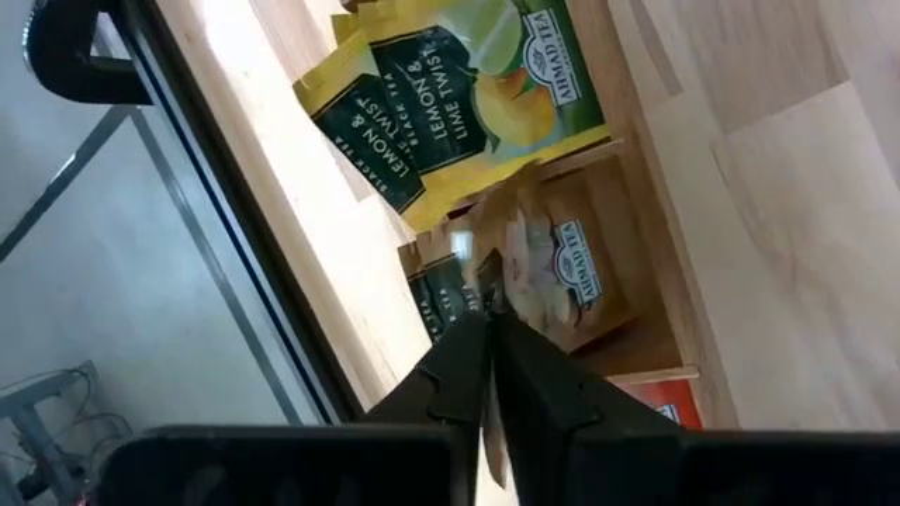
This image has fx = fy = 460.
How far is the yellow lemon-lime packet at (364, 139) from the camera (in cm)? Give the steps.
Actual size ~ 5.5 cm
Opposite edges: (327, 58), (395, 208)
Size in pixels = sqrt((395 - 327)**2 + (208 - 58)**2) = 165 px
Depth = focal length * actual size / size in pixels = 460 * 5.5 / 165 = 15.3 cm
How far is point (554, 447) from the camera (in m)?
0.064
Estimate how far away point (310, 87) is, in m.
0.152
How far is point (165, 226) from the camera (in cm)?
177.3
